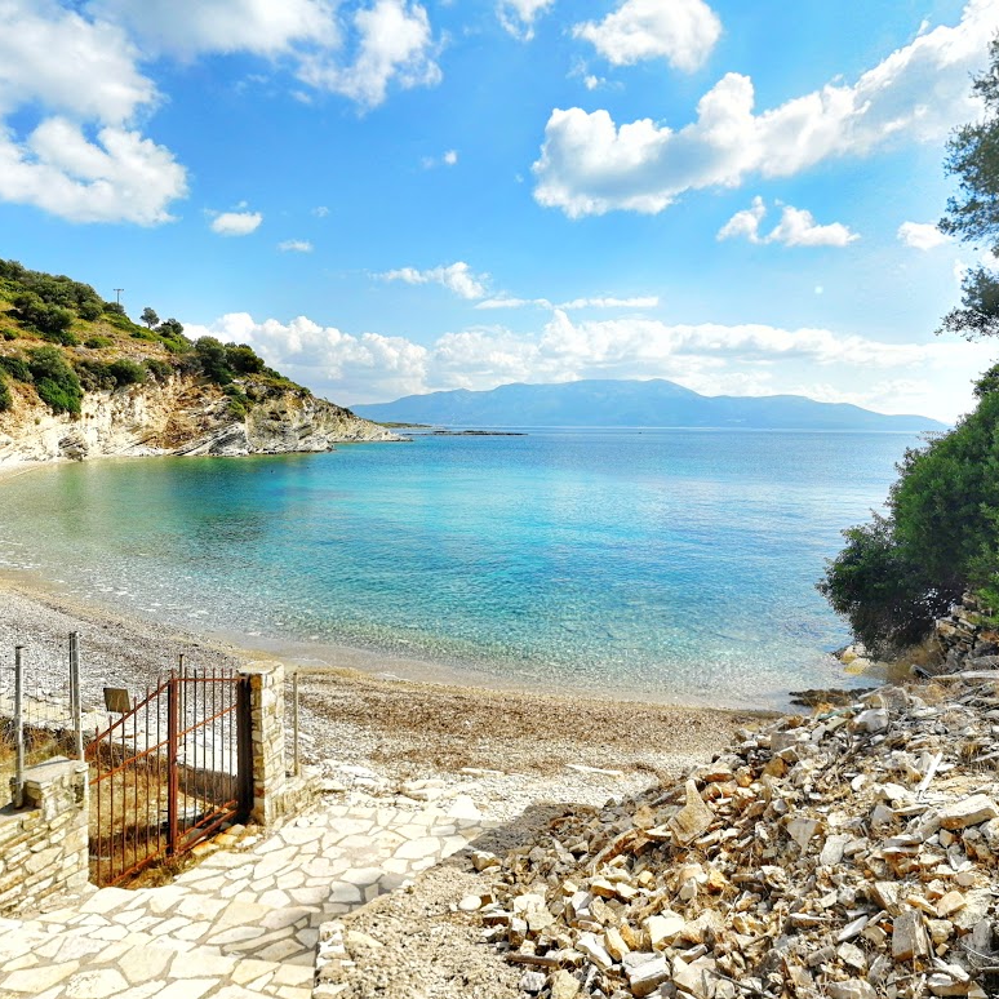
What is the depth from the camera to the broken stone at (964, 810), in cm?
387.7
